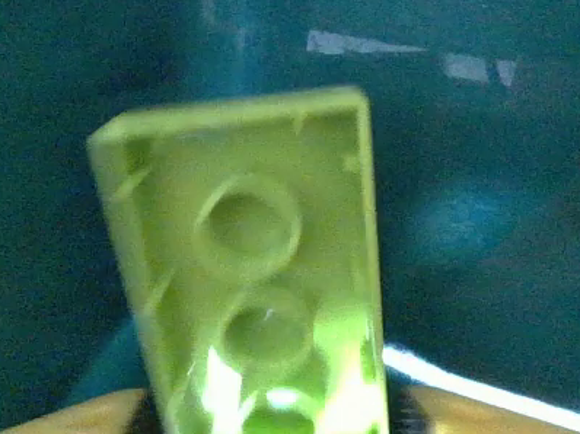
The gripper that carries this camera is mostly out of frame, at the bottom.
hand move to the lime green brick seen at [252, 315] - Left by 0.00 meters / up by 0.02 meters / forward by 0.00 meters.
